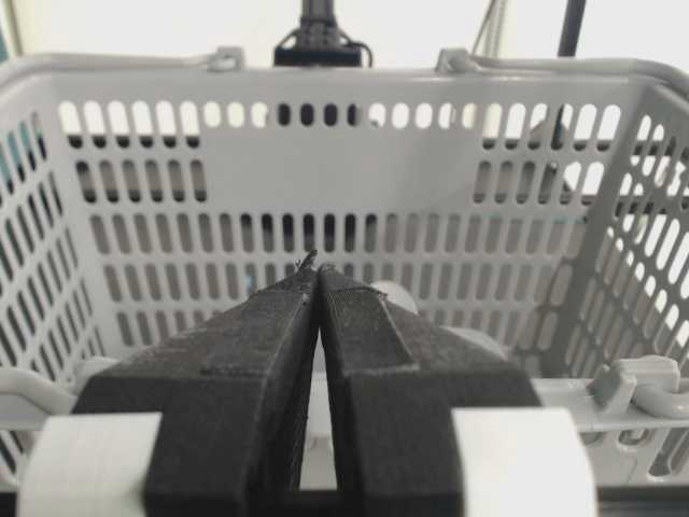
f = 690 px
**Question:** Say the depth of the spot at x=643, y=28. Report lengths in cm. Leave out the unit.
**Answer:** 122.9

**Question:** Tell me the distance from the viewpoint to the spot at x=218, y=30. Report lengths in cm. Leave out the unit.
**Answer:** 113.9

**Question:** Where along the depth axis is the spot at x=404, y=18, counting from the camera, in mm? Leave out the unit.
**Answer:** 1142

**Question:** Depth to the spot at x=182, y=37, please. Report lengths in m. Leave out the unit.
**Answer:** 1.144

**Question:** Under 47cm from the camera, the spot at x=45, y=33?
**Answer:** Nope

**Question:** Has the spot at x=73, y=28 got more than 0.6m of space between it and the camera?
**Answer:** Yep

